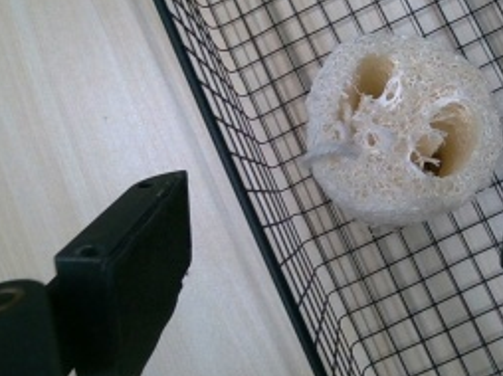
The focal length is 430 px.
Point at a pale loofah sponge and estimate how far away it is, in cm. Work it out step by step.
Position in the image: (404, 135)
Edge pixels: (308, 126), (502, 133)
Size in pixels = √((502 - 308)² + (133 - 126)²) = 194 px
Physical size ≈ 5.8 cm
Distance from the camera = focal length · physical size / size in pixels = 430 · 5.8 / 194 = 12.9 cm
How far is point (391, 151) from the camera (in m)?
0.125
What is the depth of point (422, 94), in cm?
13.0
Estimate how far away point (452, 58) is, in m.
0.134
